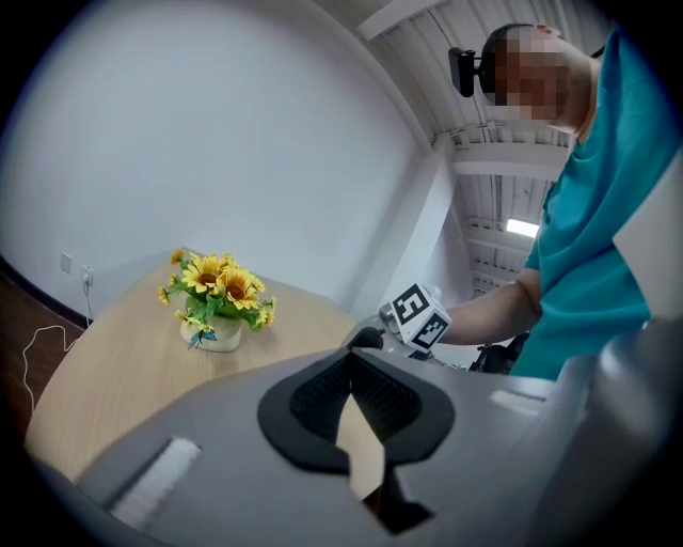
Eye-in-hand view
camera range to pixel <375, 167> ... 112.7 cm.
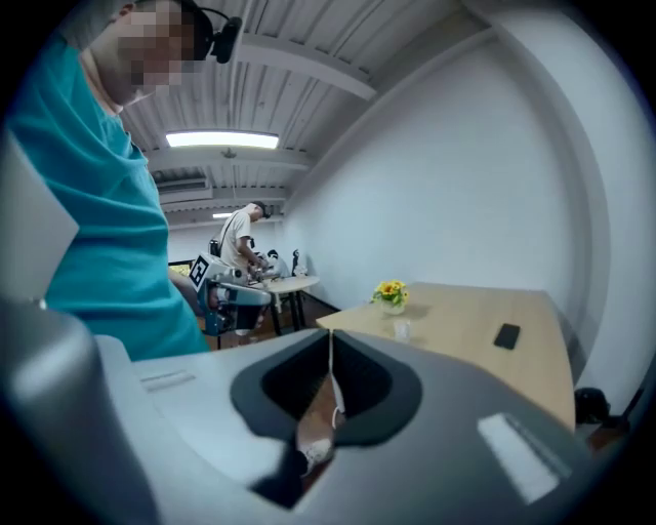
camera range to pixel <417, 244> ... 127.1 cm.
